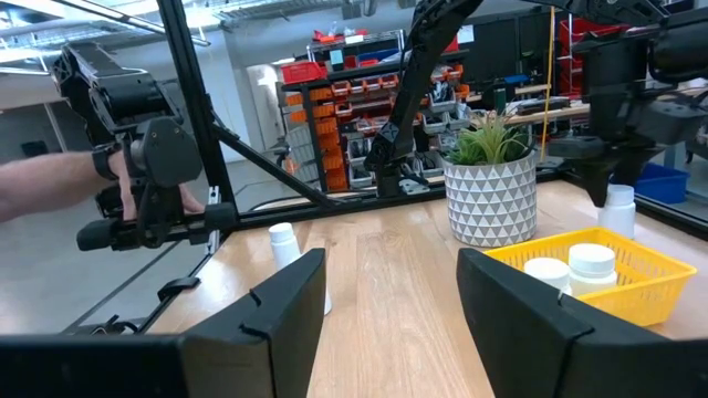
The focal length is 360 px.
**Question:** does the gripper need to shift left to line up with the plant
**Answer:** no

**Question:** Looking at the gripper, is the basket located at (653, 275) off to its left or its right? Reply in plain English.
**Answer:** Going by the photo, right.

**Question:** In the wrist camera, up or down from the end effector centerline, how far is the basket located at (653, 275)? Reply in plain English.
**Answer:** Nudge it 5.1 in down.

**Question:** remaining TCP advance to the plant? Reply in plain English.
**Answer:** Roughly 15.8 in.

